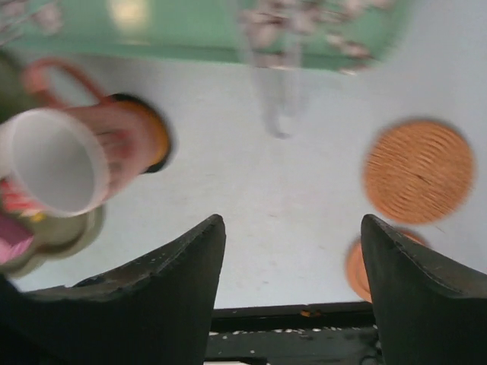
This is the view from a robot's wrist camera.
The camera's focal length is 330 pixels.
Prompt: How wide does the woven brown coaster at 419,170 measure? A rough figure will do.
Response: 10 centimetres.

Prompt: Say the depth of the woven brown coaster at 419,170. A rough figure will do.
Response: 30 centimetres.

